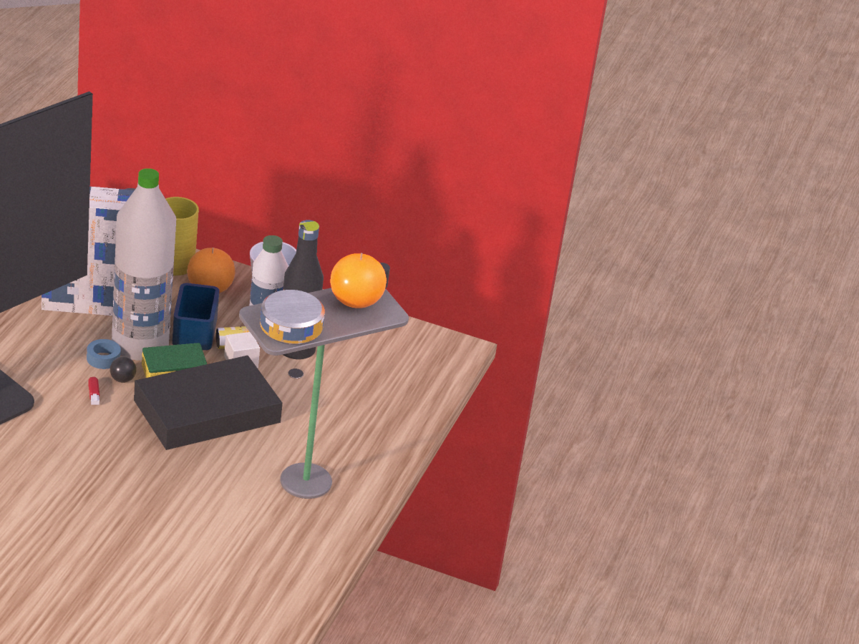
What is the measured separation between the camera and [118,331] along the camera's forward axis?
3.317 meters

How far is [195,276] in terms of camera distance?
11.332 feet

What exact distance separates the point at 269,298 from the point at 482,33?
79.8 centimetres

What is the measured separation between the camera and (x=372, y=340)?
11.302 ft

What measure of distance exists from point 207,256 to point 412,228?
0.458 metres

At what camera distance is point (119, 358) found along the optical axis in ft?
10.715

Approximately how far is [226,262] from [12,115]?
2033 mm

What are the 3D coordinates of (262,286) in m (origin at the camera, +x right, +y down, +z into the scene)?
(-0.260, -0.055, 3.383)

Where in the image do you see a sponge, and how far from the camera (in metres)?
(171, 358), 3.291 metres

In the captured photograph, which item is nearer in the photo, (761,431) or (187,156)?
(187,156)

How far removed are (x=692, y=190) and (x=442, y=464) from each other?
5.356 ft

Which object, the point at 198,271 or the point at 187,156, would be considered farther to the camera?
the point at 187,156

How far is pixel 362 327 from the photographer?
9.700ft

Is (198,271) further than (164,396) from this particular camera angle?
Yes

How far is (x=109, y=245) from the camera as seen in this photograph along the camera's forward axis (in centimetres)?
333.6

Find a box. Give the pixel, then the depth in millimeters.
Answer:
(207, 402), 3206 millimeters

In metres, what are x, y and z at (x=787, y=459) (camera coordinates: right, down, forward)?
(0.756, 0.289, 4.592)

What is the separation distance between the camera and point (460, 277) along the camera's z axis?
3794 millimetres

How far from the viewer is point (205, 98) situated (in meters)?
3.785
